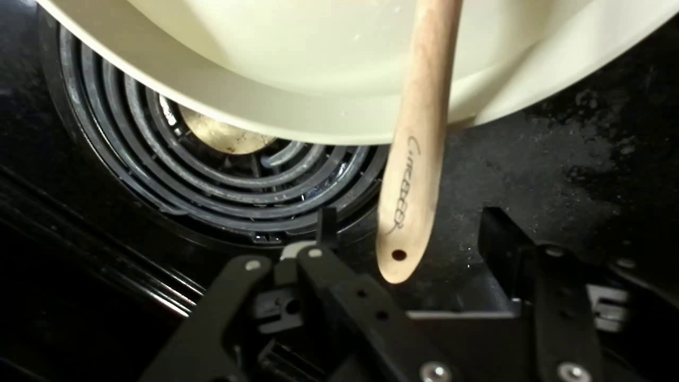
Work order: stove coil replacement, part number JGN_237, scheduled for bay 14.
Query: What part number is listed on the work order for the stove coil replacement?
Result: The part number listed is JGN_237.
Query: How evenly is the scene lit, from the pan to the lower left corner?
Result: Unevenly; bright pan, dark corner
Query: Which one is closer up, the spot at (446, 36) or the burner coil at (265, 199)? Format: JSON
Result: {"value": "spot at (446, 36)"}
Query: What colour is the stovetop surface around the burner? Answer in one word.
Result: Black
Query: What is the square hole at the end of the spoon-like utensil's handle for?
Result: The hole at the end of the handle is rounded, not square, and the photo doesn't show what it is for.
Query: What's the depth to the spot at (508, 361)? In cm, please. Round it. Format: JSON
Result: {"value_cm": 8}
